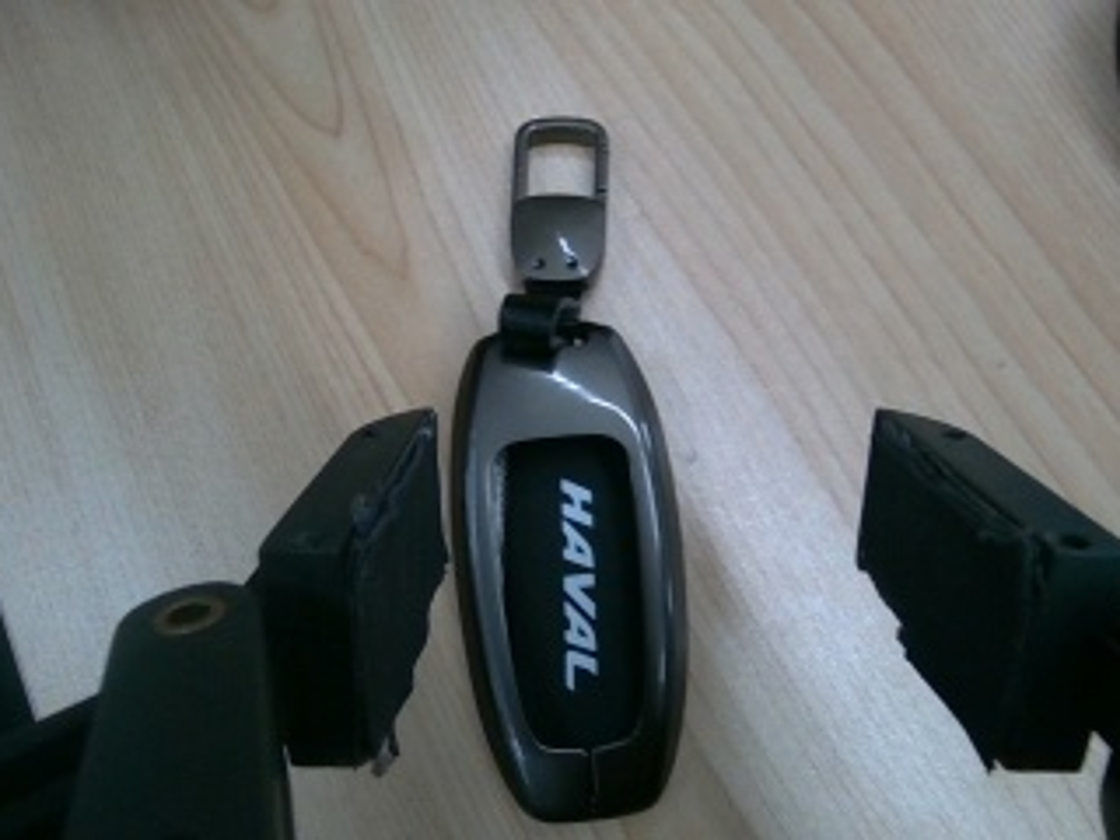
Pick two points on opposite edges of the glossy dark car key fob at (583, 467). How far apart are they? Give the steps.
Actual span ≈ 3.9 cm
Edge pixels: (455, 481), (667, 459)
Apparent span = √((667 − 455)² + (481 − 459)²) = 213 px
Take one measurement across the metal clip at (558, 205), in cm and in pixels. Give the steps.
Actual span ≈ 1.9 cm
Edge pixels: (511, 203), (602, 208)
Apparent span = √((602 − 511)² + (208 − 203)²) = 91 px
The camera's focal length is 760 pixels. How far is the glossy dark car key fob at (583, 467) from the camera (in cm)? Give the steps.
Depth = focal length × actual span ÷ apparent span = 760 × 3.9 ÷ 213 = 13.9 cm
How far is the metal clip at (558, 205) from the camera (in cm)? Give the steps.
Depth = focal length × actual span ÷ apparent span = 760 × 1.9 ÷ 91 = 15.9 cm
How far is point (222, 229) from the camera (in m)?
0.17
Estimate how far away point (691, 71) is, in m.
0.18
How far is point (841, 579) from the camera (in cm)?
15.2
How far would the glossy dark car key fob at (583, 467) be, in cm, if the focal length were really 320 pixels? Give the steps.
Depth = focal length × actual span ÷ apparent span = 320 × 3.9 ÷ 213 = 5.9 cm
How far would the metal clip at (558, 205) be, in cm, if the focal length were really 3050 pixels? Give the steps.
Depth = focal length × actual span ÷ apparent span = 3050 × 1.9 ÷ 91 = 63.7 cm
